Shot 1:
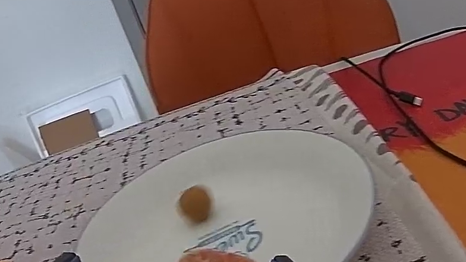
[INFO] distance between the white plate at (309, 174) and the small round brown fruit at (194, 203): 9 cm
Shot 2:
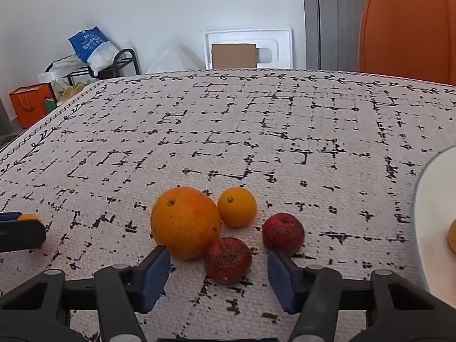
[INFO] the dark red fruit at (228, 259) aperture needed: 2 cm
